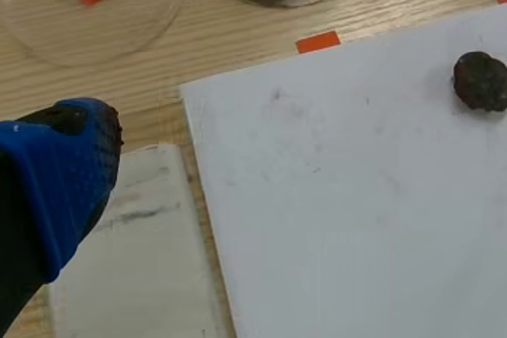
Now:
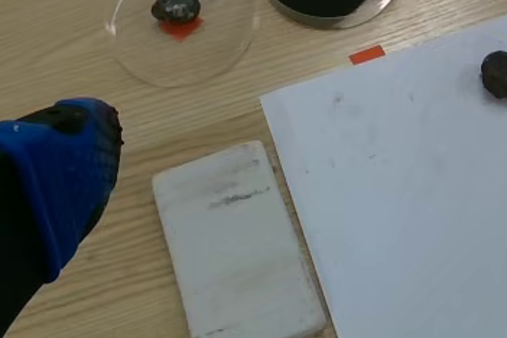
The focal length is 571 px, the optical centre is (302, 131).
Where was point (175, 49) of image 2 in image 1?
[80, 17]
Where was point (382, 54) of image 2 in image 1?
[336, 42]
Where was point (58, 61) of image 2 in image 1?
out of view
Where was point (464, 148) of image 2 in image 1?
[426, 167]
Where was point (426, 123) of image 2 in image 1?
[383, 133]
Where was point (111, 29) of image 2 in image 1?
out of view
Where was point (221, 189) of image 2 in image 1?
[119, 203]
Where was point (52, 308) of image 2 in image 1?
out of view
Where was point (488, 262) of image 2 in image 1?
[444, 313]
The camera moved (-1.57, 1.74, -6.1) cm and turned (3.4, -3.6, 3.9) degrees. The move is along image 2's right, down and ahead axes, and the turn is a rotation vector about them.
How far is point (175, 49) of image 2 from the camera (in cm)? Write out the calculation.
Match in image 1: (80, 17)
Lens distortion: small
With the camera's turn undone = (80, 17) rotated by (-3.4, 3.6, -3.9) degrees = (116, 68)
Disparity in x = 116 - 175 = -59 px
Pixels from centre = 116 - 302 = -186 px
Depth = (focal length × move right - pixels from centre × move ahead) / disparity = (571 × (-1.57) - (-186) × (-6.1)) / (-59) = (-896.47 - 1134.6) / (-59) = -2031.07 / (-59) = 34.4 cm
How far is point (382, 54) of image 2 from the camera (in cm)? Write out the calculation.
Match in image 1: (336, 42)
Lens distortion: small
With the camera's turn undone = (336, 42) rotated by (-3.4, 3.6, -3.9) degrees = (367, 73)
Disparity in y = 73 - 54 = 19 px
Pixels from centre = 73 - 131 = -58 px
Depth = (focal length × move down - pixels from centre × move ahead) / disparity = (571 × 1.74 - (-58) × (-6.1)) / 19 = (993.54 - 353.8) / 19 = 639.74 / 19 = 33.7 cm
